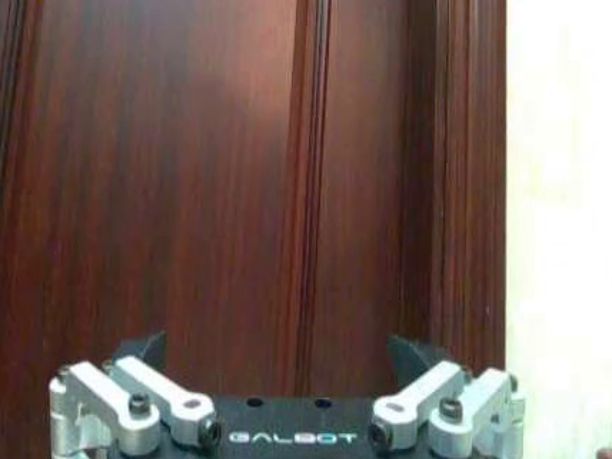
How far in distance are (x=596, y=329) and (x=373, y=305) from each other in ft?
0.812

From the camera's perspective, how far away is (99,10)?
61.8 centimetres

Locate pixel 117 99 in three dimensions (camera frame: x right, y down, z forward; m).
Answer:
(-0.261, -0.135, 0.613)

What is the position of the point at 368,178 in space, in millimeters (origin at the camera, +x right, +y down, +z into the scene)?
(84, -54, 651)

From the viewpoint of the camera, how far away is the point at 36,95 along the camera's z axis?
1.956 feet

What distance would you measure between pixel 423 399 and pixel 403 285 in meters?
0.494

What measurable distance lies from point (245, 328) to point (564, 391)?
1.218 feet

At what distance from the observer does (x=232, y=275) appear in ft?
2.034

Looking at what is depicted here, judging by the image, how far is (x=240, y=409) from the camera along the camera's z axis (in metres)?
0.138

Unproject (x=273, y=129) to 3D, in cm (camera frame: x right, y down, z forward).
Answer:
(-4.6, -10.5, 64.0)

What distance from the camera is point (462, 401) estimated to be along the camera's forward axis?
0.148 metres

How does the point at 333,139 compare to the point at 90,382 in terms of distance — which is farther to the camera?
the point at 333,139

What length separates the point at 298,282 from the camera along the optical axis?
630 mm

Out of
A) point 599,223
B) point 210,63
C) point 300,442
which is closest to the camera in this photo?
point 300,442

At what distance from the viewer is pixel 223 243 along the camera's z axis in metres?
0.621

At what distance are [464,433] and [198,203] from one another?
0.528 meters

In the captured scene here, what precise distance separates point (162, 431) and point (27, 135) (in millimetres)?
584

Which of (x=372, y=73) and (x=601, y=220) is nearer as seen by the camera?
(x=601, y=220)

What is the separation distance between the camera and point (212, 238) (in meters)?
0.620

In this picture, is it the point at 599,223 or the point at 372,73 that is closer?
the point at 599,223

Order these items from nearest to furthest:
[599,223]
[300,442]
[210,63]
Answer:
1. [300,442]
2. [599,223]
3. [210,63]

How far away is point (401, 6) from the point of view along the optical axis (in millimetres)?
674

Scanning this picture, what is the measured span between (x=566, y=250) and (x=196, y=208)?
45.1cm
